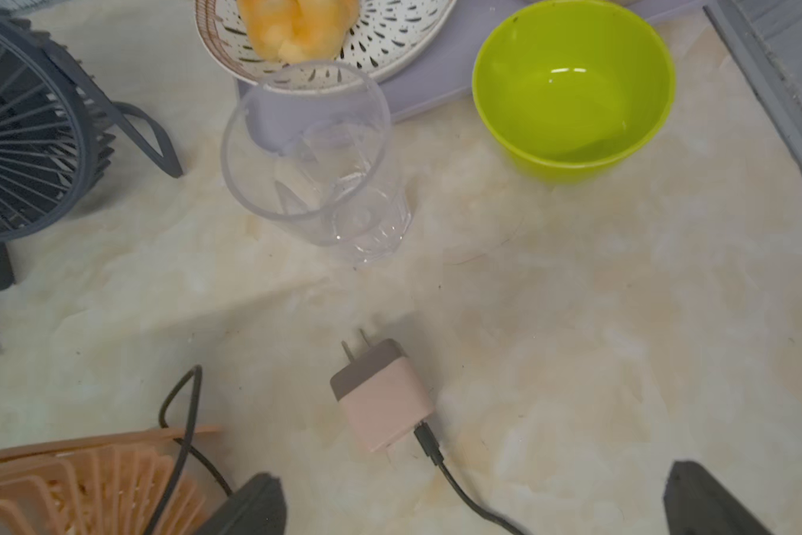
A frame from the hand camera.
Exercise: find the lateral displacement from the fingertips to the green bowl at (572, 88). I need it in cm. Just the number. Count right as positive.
7.8
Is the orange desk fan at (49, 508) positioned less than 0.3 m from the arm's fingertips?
Yes.
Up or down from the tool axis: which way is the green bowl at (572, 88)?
up
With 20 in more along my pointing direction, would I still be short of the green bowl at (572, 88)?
No.
